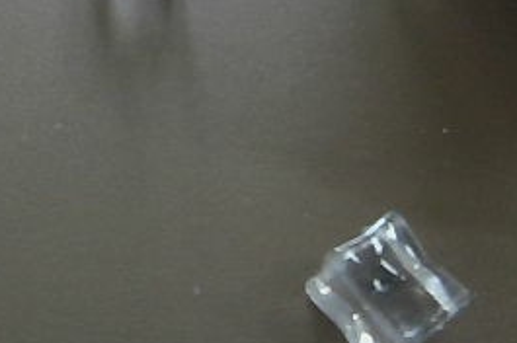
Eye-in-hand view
the ice near x=377, y=287, width -> 2.6 centimetres
